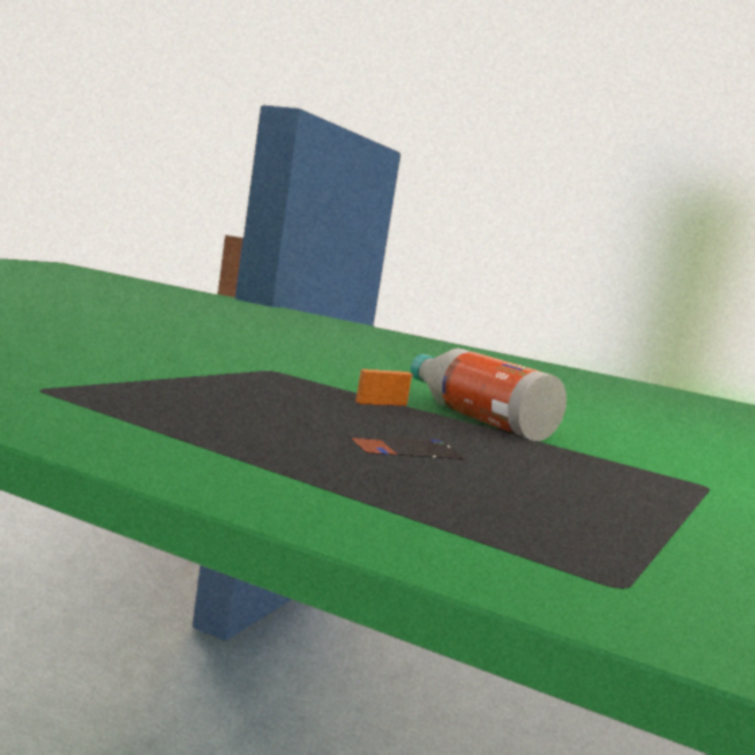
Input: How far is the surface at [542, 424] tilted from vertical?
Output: 0°
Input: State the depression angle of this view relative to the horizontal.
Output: 9°
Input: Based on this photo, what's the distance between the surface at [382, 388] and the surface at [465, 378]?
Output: 0.084 meters
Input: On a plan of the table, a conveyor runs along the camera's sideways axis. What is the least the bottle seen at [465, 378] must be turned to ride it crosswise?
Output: 38°
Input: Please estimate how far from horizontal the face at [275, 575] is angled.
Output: 90°
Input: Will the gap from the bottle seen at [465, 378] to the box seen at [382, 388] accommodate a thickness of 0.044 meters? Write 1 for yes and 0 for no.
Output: 0
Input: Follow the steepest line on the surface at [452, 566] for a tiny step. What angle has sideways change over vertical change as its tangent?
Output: 90°
